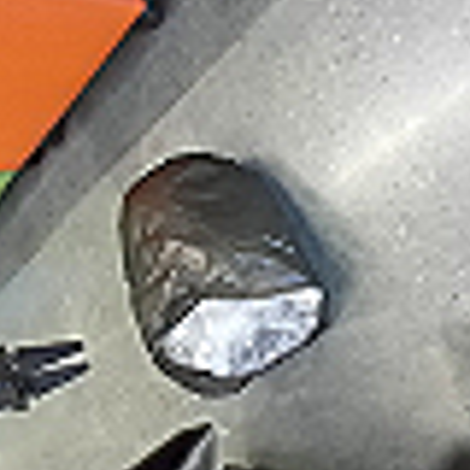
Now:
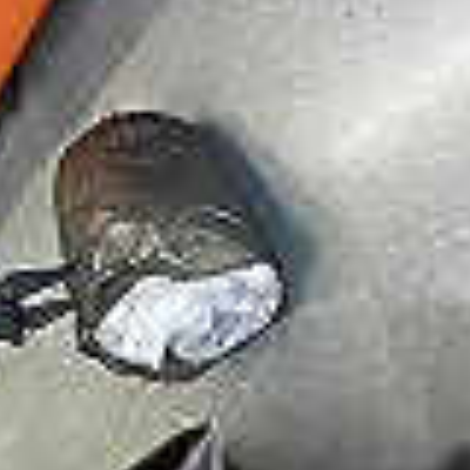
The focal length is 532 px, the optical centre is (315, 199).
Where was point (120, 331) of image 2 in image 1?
[187, 345]
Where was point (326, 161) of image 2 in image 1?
[363, 201]
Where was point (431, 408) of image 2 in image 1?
[453, 413]
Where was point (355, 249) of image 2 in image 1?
[388, 276]
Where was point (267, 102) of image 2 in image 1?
[309, 149]
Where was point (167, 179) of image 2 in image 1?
[230, 213]
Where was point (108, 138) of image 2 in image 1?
[174, 176]
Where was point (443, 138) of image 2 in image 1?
[466, 185]
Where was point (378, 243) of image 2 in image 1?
[409, 271]
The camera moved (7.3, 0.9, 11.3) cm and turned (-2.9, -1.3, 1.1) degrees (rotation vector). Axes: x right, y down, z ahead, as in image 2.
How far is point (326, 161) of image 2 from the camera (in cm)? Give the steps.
Match in image 1: (363, 201)
Lens distortion: small
With the camera's turn undone = (363, 201) rotated by (2.9, 1.3, -1.1) degrees = (375, 173)
Disparity in x = 375 − 326 = 49 px
Pixels from centre = 375 − 315 = 60 px
Depth = (focal length × move right − pixels from centre × move ahead) ÷ disparity = (532 × 7.3 − 60 × 11.3) ÷ 49 = (3883.6 − 678) ÷ 49 = 3205.6 ÷ 49 = 65.4 cm
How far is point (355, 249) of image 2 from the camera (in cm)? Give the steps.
Match in image 1: (388, 276)
Lens distortion: small
With the camera's turn undone = (388, 276) rotated by (2.9, 1.3, -1.1) degrees = (401, 247)
Disparity in x = 401 − 355 = 46 px
Pixels from centre = 401 − 315 = 86 px
Depth = (focal length × move right − pixels from centre × move ahead) ÷ disparity = (532 × 7.3 − 86 × 11.3) ÷ 46 = (3883.6 − 971.8) ÷ 46 = 2911.8 ÷ 46 = 63.3 cm
